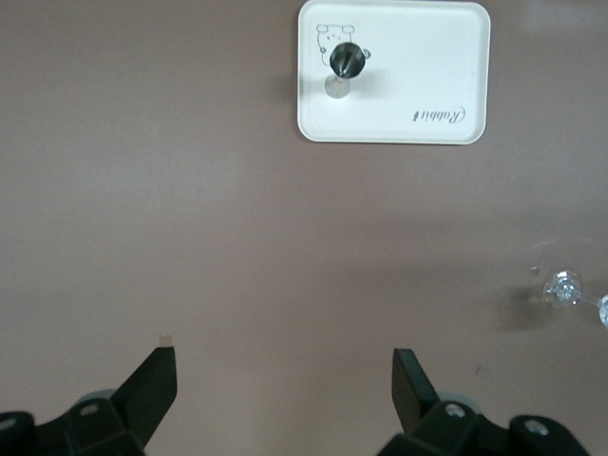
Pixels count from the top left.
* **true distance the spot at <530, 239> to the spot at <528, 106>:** 23 cm
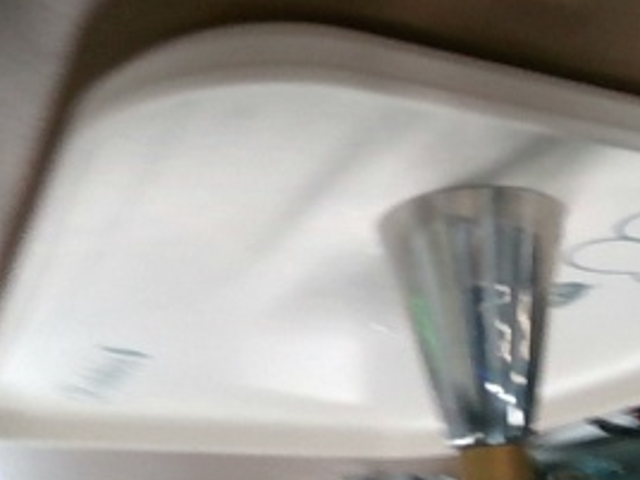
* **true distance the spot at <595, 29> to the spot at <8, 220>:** 13 cm
